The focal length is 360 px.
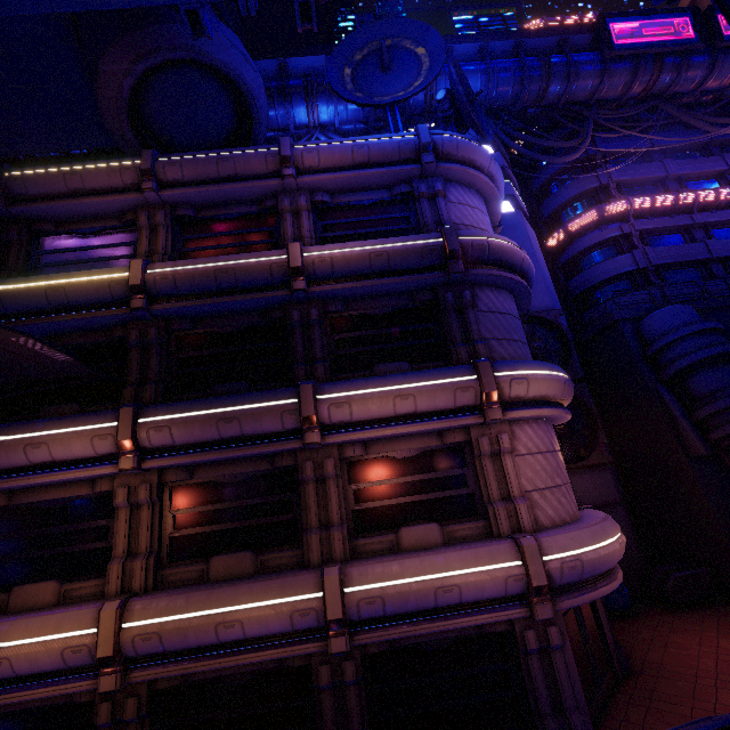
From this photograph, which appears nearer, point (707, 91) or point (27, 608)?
point (27, 608)

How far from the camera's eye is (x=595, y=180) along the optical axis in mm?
28438

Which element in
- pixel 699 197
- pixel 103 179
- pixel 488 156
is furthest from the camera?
pixel 699 197

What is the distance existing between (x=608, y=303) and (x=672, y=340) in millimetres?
10589

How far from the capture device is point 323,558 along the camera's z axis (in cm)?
943

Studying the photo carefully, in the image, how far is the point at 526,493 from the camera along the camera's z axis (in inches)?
402

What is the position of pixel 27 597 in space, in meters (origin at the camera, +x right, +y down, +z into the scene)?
(-8.47, 5.83, 9.17)

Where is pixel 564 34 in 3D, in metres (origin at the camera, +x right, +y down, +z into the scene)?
(13.56, -22.50, 24.88)

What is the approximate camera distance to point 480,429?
10.6m

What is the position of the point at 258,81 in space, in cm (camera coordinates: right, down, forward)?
(-394, -1048, 1350)

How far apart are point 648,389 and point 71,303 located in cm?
2397

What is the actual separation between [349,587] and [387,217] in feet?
39.0

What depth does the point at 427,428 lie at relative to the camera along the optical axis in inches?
399

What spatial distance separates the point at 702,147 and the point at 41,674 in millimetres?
48047

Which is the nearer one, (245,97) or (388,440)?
(388,440)

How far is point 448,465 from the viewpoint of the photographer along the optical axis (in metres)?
10.7

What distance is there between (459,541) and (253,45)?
5329 centimetres

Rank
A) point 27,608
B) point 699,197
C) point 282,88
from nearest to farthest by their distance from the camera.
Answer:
point 27,608, point 282,88, point 699,197

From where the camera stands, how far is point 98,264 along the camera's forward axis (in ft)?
42.2

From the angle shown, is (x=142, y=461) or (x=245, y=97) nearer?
(x=142, y=461)

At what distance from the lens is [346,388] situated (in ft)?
33.3

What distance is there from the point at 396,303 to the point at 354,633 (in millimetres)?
9234

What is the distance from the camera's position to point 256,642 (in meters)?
8.53
